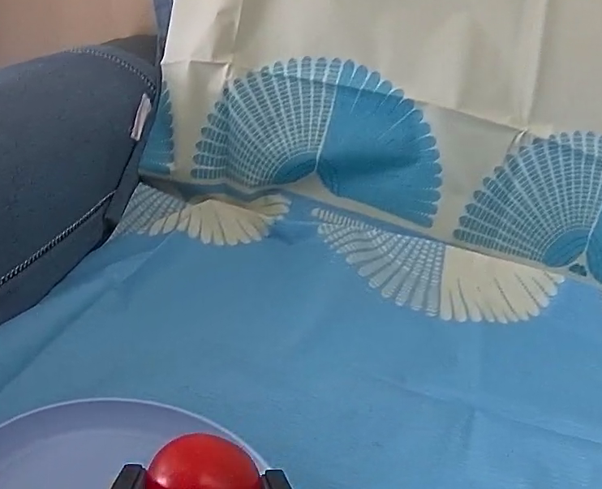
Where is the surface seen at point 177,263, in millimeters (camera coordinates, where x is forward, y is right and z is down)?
(549, -113, 17)

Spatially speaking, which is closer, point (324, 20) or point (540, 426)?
point (540, 426)

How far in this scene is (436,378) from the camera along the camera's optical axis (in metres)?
0.459

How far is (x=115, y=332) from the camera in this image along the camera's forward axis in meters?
0.448

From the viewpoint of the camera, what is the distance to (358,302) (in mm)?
538

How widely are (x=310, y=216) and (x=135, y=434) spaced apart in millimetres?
345

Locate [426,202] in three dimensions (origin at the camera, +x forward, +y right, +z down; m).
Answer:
(0.629, 0.131, -0.046)

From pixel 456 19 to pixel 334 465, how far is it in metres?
0.448

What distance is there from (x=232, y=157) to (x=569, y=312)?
0.382 m

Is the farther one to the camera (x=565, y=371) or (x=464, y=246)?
(x=464, y=246)

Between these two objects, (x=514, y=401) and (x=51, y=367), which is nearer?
(x=51, y=367)

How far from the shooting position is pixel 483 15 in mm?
574

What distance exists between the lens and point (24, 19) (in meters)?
0.909

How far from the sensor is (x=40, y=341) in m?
0.415

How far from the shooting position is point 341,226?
63.0 cm

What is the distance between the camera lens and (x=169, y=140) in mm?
652

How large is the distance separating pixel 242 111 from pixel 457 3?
254 millimetres

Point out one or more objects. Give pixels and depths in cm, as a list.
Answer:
- cloth-covered backrest (495,40): 57.6 cm
